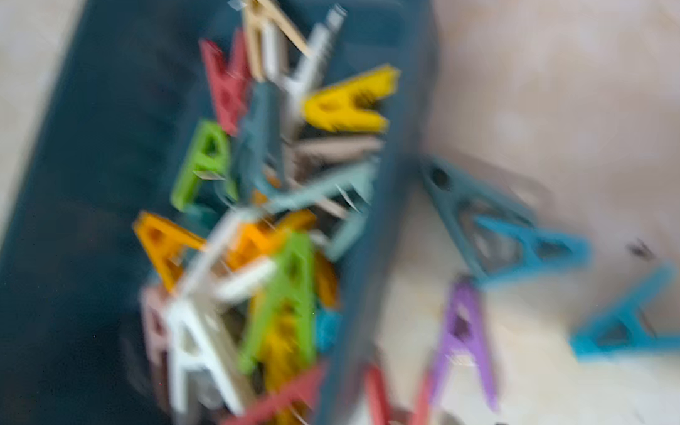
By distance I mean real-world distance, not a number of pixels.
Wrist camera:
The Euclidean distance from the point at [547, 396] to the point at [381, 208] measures 103 mm.
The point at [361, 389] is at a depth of 185 mm.
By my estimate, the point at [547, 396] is 158 mm from the camera.
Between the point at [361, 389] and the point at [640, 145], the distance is 157 mm.
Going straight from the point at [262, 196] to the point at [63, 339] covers 112 mm.
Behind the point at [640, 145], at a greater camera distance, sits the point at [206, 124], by 90 mm.
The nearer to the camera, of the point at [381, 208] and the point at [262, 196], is the point at [381, 208].
